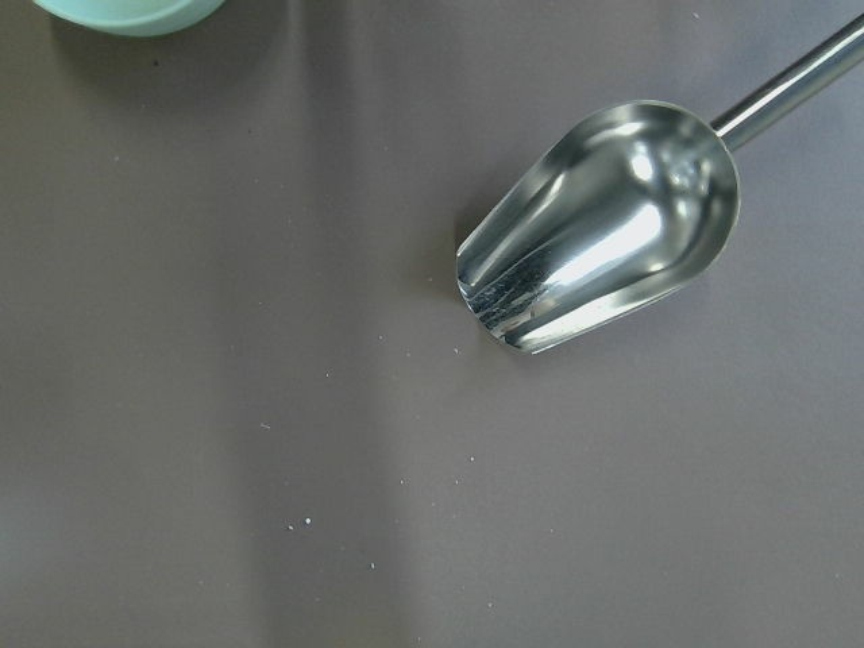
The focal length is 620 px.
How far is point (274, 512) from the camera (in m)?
0.363
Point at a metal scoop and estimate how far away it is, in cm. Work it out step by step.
Location: (625, 209)
Edges: (636, 102), (715, 259)
Apparent size = √((715 - 636)² + (259 - 102)²) = 176 px
Real size ≈ 8.7 cm
Depth = focal length · real size / apparent size = 620 · 8.7 / 176 = 30.6 cm
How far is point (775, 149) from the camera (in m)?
0.341
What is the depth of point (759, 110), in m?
0.297
